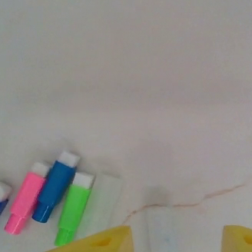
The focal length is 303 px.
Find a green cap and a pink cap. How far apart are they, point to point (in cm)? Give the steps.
Green cap: pixel (73, 207), depth ≈ 16.8 cm
Pink cap: pixel (26, 197), depth ≈ 16.5 cm
Difference across the image ≈ 2.6 cm
Depth difference = 16.8 − 16.5 = 0.3 cm
Straight-line distance = √(difference across the image² + depth difference²) = √(2.6² + 0.3²) = 2.6 cm
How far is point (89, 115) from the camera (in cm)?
18.5
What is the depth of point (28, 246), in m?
0.175
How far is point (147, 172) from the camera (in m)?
0.185
